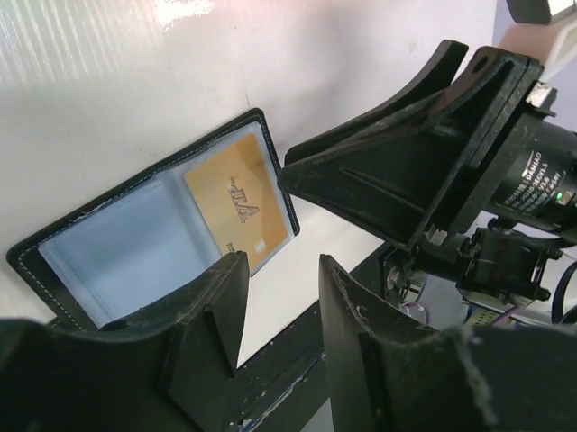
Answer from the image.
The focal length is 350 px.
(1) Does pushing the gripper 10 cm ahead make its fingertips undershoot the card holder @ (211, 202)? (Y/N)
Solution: N.
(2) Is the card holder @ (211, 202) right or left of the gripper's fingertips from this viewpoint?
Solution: left
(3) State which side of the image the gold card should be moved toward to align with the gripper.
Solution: right
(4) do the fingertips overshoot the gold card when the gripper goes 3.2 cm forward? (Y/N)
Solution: N.
